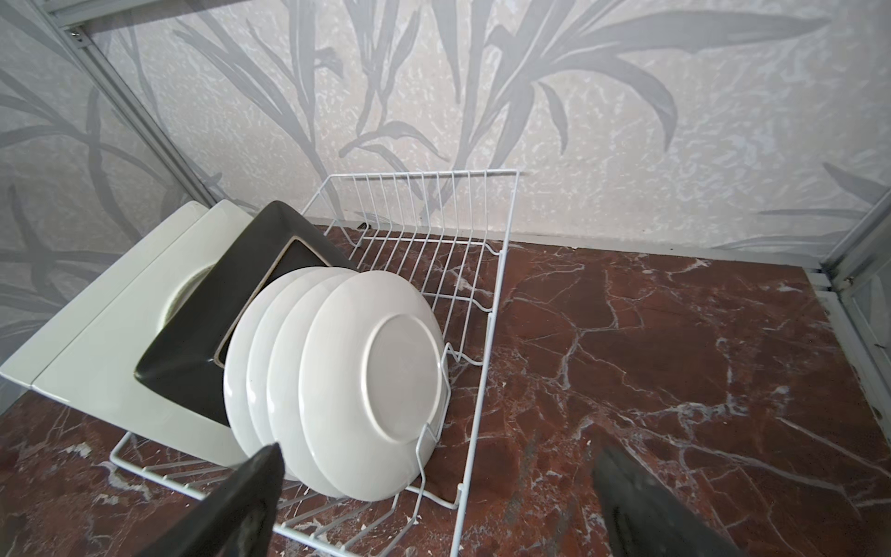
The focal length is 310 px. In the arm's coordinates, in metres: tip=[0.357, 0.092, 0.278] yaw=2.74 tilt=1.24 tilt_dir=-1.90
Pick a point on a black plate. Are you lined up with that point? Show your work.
Black plate: at (280, 244)
Spot straight below the gripper: (488, 553)
Error right in the image: about -0.171 m
Error up in the image: about 0.218 m
Image right, in the arm's axes = (cos(yaw), sin(yaw)) = (cos(2.74), sin(2.74)) = (-0.920, 0.391)
Image up, in the arm's axes = (-sin(yaw), cos(yaw)) = (-0.391, -0.920)
Move = error right * image right + error up * image up = -0.171 * (-0.920, 0.391) + 0.218 * (-0.391, -0.920) = (0.072, -0.267) m
Target = tip + move = (0.357, 0.092) + (0.072, -0.267) = (0.429, -0.175) m
Length of the move = sqrt(0.072^2 + (-0.267)^2) = 0.277 m
Lined up (within 0.02 m)? 0.277 >= 0.02, so no
